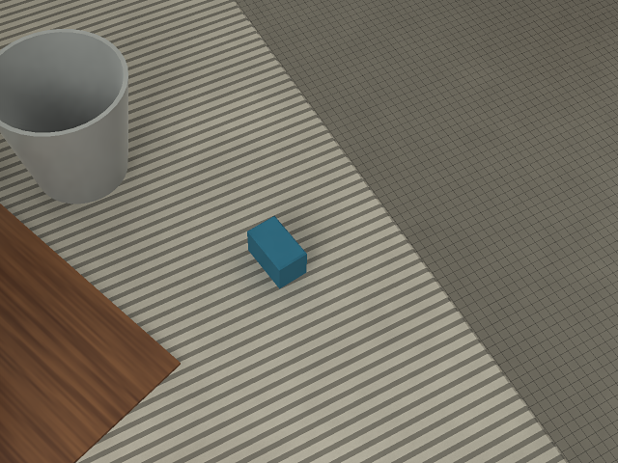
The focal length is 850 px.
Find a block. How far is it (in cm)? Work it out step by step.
Position in the image: (277, 252)
Edges: (256, 226), (297, 277)
Span in the image = √((297 − 256)² + (277 − 226)²) = 65 px
True span ≈ 4.2 cm
Depth = focal length × true span / span in the image = 850 × 4.2 / 65 = 54.9 cm
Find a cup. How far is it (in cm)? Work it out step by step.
Position in the image: (64, 98)
Edges: (64, 29), (64, 202)
Span in the image = 202 − 29 = 173 px
True span ≈ 11.4 cm
Depth = focal length × true span / span in the image = 850 × 11.4 / 173 = 56.0 cm
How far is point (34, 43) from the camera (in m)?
0.55
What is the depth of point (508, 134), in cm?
177.6
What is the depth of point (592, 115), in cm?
181.1
